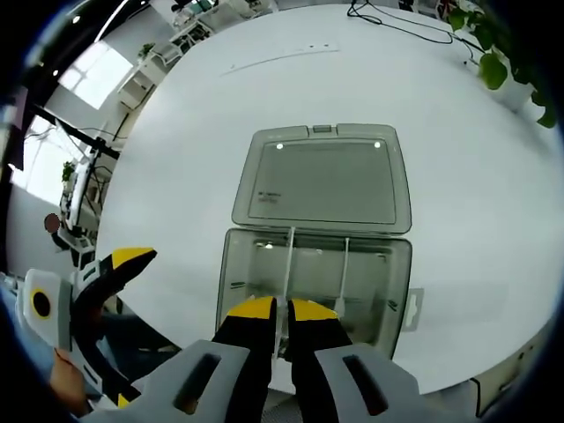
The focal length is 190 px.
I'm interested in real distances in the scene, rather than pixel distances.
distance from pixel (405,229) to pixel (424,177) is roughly 8.9 centimetres
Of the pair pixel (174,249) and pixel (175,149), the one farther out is pixel (175,149).
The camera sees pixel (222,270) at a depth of 15.9 centimetres.
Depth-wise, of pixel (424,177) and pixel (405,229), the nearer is pixel (405,229).
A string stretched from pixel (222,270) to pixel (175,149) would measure 28.6 centimetres.
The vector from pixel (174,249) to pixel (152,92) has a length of 467.5 centimetres.
